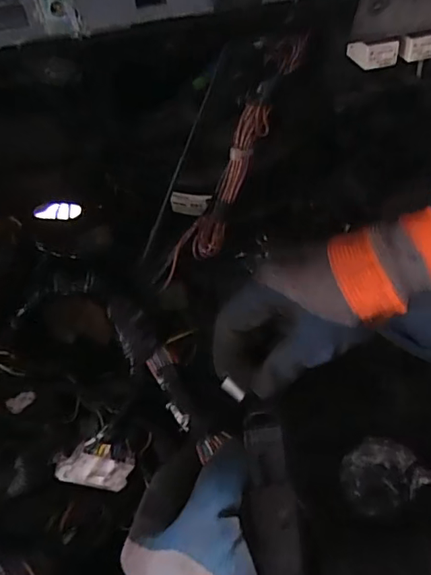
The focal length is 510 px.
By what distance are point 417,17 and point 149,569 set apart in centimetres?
33.8

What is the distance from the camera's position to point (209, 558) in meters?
0.272

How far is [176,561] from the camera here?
11.06 inches

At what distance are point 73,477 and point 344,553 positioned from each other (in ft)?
0.887

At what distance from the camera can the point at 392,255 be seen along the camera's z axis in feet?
0.985

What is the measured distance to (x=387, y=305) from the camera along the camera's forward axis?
30.7 cm

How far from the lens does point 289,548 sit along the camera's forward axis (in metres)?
0.324

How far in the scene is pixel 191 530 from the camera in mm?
286

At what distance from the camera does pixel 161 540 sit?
0.296m

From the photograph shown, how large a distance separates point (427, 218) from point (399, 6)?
4.72 inches

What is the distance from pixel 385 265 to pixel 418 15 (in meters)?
0.143

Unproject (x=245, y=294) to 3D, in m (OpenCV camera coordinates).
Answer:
(0.022, 0.003, 0.339)

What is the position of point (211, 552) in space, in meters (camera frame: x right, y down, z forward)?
(0.000, 0.133, 0.274)

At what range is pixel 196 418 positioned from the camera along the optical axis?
1.231ft

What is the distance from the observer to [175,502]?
32.4 centimetres

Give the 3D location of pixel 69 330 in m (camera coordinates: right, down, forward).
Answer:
(-0.145, 0.040, 0.544)

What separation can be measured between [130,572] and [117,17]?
0.935 ft
